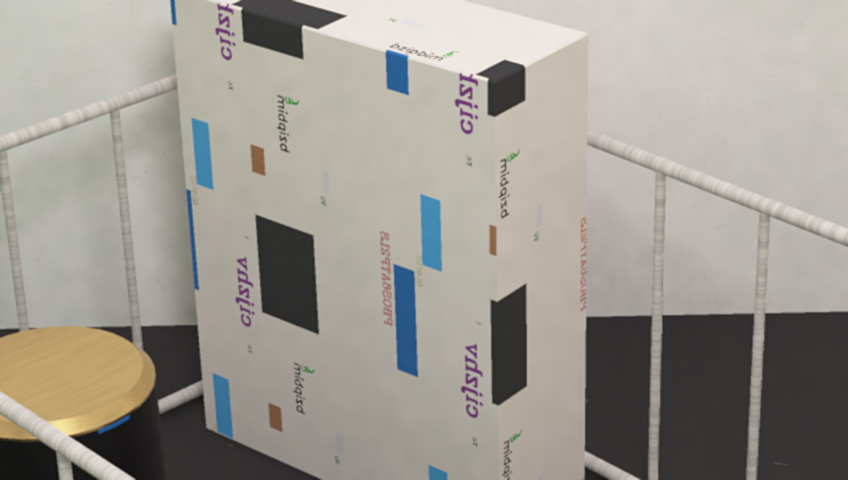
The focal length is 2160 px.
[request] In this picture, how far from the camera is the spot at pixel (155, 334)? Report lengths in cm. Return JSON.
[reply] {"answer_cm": 99.9}
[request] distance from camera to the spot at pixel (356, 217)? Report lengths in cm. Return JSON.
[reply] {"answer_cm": 81.2}
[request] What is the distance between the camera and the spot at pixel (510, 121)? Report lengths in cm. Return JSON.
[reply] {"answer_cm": 75.6}
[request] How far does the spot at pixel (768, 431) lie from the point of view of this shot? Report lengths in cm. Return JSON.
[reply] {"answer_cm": 91.0}
